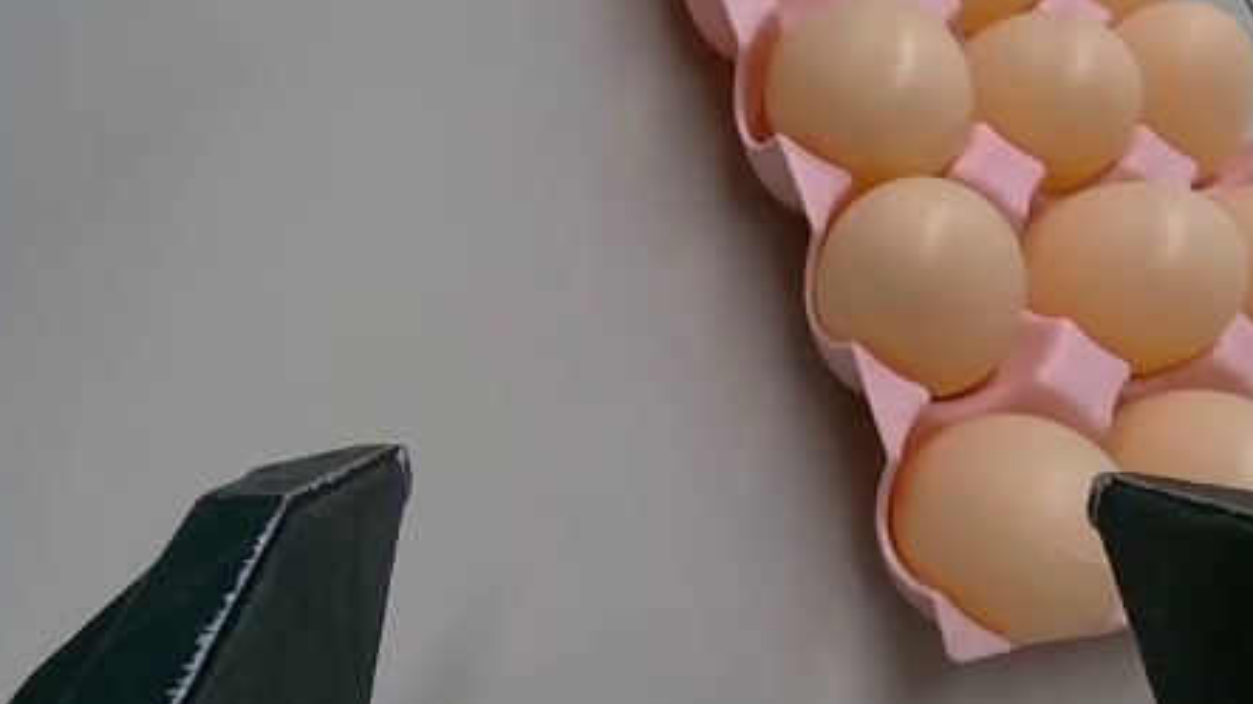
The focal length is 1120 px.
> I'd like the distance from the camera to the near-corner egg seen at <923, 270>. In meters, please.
0.196 meters.
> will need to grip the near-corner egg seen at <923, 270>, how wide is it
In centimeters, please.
3.9 centimeters.
